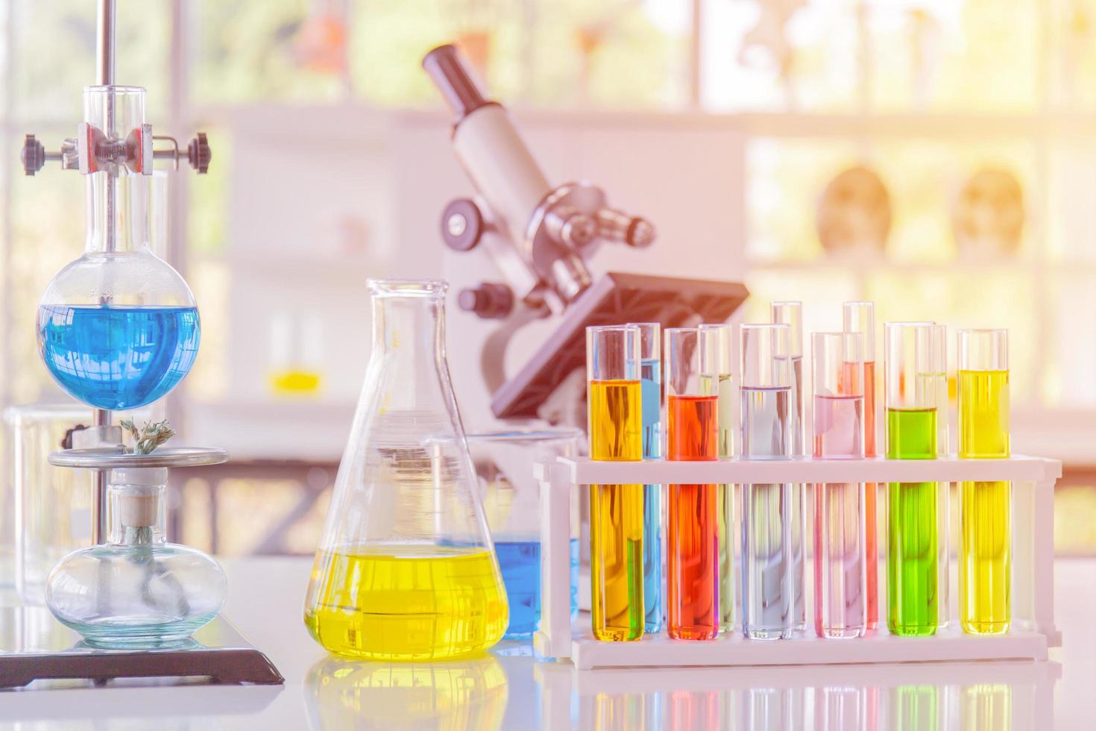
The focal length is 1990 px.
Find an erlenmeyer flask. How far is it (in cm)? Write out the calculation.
Location: (407, 506)
Edges: (403, 658), (407, 283)
Span in pixels = √((407 − 403)² + (658 − 283)²) = 375 px
Actual span ≈ 14.6 cm
Depth = focal length × actual span ÷ span in pixels = 1990 × 14.6 ÷ 375 = 77.5 cm
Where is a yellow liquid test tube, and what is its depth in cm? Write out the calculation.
Location: (615, 499)
Edges: (613, 328), (617, 639)
Span in pixels = √((617 − 613)² + (639 − 328)²) = 311 px
Actual span ≈ 12.1 cm
Depth = focal length × actual span ÷ span in pixels = 1990 × 12.1 ÷ 311 = 77.4 cm
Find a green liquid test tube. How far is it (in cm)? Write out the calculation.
Location: (912, 495)
Edges: (909, 322), (914, 635)
Span in pixels = √((914 − 909)² + (635 − 322)²) = 313 px
Actual span ≈ 12.3 cm
Depth = focal length × actual span ÷ span in pixels = 1990 × 12.3 ÷ 313 = 78.2 cm
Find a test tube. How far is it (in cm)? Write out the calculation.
Location: (797, 450)
Edges: (790, 303), (800, 632)
Span in pixels = √((800 − 790)² + (632 − 303)²) = 329 px
Actual span ≈ 12.9 cm
Depth = focal length × actual span ÷ span in pixels = 1990 × 12.9 ÷ 329 = 78.0 cm
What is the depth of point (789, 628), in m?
0.78
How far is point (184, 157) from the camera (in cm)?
83.2
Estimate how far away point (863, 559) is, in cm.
77.5
